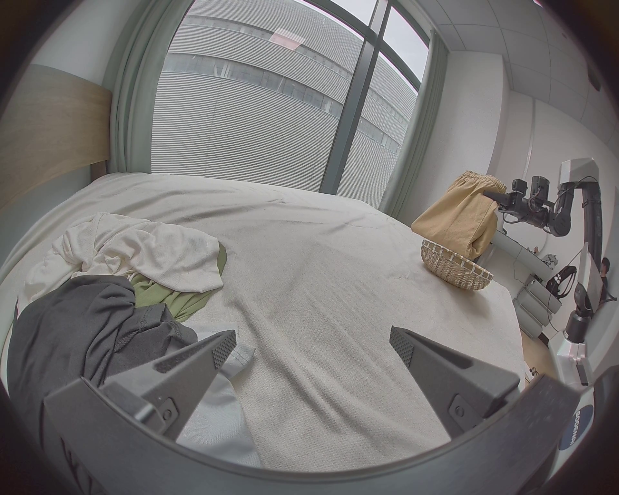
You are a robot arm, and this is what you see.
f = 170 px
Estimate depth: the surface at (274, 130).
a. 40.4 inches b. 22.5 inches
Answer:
a
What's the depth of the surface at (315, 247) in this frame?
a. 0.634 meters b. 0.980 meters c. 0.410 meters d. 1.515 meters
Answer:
c
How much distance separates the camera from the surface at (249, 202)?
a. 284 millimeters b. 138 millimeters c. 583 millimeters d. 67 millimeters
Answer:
c
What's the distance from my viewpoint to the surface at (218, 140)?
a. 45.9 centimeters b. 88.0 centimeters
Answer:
b
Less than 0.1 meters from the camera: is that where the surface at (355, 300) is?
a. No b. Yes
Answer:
a
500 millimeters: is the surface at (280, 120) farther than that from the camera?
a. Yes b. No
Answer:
a
